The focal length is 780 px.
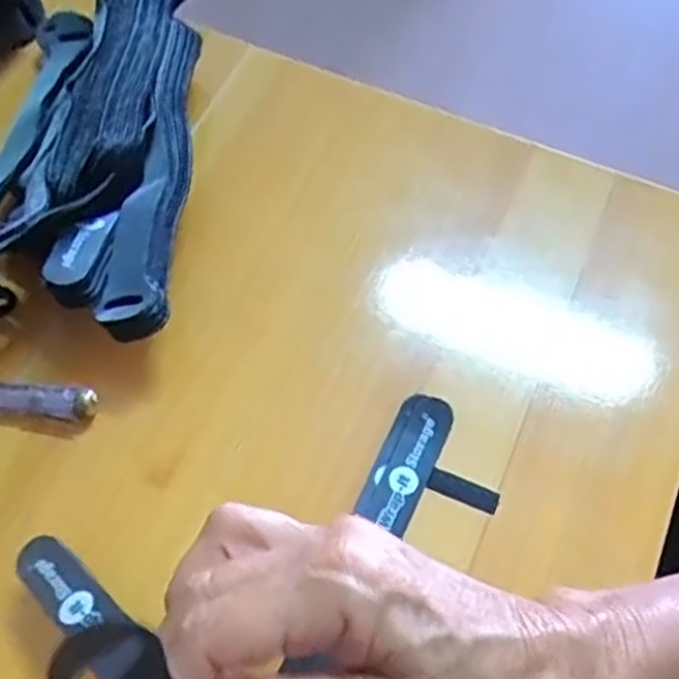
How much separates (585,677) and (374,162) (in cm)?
30.2

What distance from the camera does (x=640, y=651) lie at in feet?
0.716

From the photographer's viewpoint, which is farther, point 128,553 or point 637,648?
point 128,553

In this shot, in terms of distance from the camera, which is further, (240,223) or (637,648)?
(240,223)

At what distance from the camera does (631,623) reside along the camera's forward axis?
225 mm

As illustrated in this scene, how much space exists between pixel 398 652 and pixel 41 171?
0.290 m

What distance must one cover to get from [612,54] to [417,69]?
39.3cm

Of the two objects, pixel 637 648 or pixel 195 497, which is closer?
pixel 637 648

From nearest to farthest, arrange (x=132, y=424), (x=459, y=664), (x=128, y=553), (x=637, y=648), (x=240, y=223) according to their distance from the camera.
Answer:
(x=459, y=664) < (x=637, y=648) < (x=128, y=553) < (x=132, y=424) < (x=240, y=223)

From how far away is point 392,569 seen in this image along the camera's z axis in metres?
0.209

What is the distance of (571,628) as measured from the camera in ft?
0.712

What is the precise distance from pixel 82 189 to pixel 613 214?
0.273 m

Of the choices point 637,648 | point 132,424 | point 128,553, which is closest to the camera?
point 637,648

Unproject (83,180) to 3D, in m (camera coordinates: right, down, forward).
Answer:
(-0.117, -0.072, 0.370)

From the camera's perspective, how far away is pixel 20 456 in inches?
13.77

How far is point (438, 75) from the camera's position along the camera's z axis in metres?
1.536

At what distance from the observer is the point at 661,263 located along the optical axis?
0.421 meters

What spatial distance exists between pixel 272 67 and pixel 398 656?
35.9cm

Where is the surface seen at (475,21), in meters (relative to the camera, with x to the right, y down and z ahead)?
(0.241, -0.554, 1.425)

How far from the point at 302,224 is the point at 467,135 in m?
0.103

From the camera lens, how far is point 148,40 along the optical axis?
0.433m

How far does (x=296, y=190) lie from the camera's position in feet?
1.442

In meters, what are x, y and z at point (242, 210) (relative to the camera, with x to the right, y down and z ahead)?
(-0.053, -0.070, 0.444)
